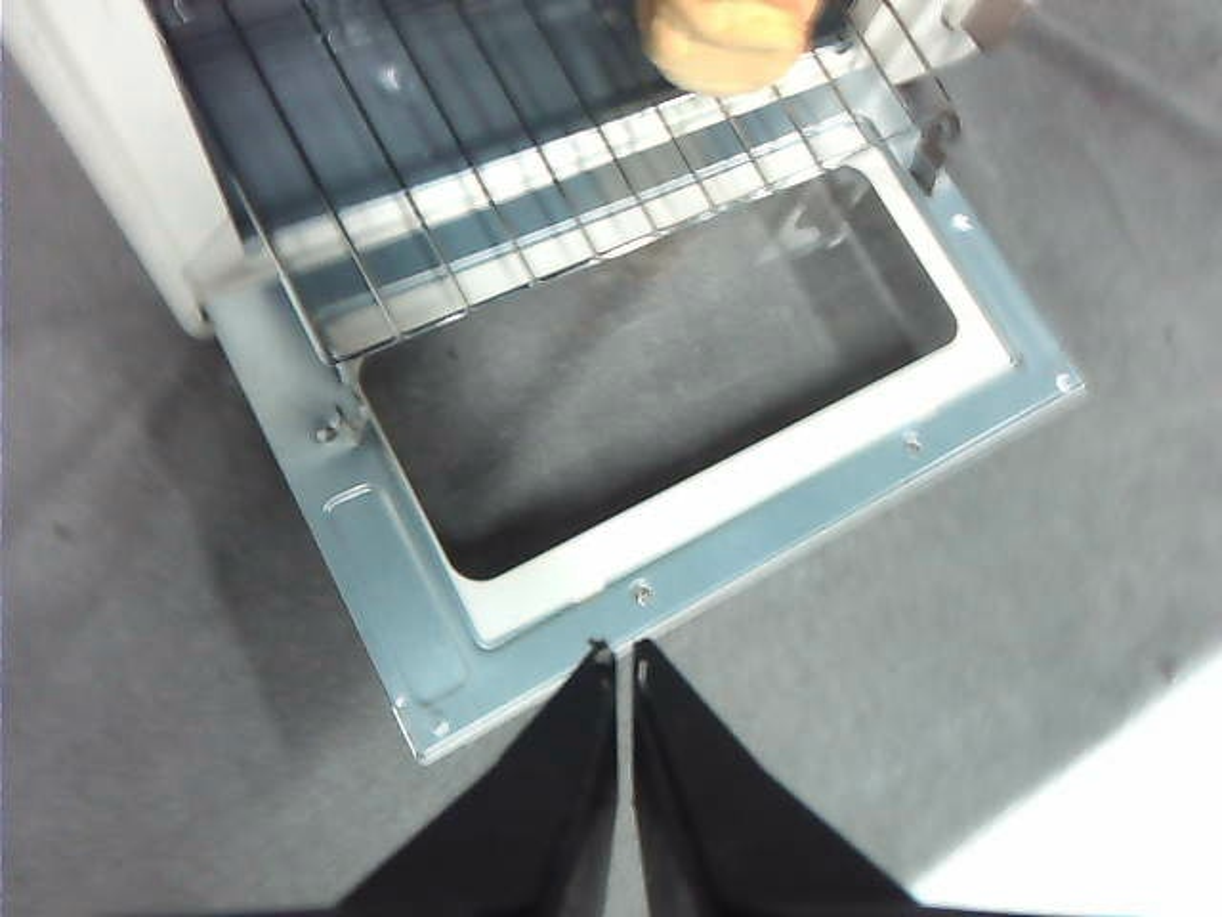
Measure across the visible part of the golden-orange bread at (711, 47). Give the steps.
Real size ≈ 6.0 cm
Edges: (644, 47), (804, 47)
Size in the image = 804 - 644 = 160 px
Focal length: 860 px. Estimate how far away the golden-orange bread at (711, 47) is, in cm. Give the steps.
Distance = focal length * real size / size in the image = 860 * 6.0 / 160 = 32.2 cm
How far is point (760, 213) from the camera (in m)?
0.399
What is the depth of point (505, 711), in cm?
27.0
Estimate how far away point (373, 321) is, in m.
0.296
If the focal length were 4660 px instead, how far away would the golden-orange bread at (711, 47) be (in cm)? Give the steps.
Distance = focal length * real size / size in the image = 4660 * 6.0 / 160 = 174.8 cm
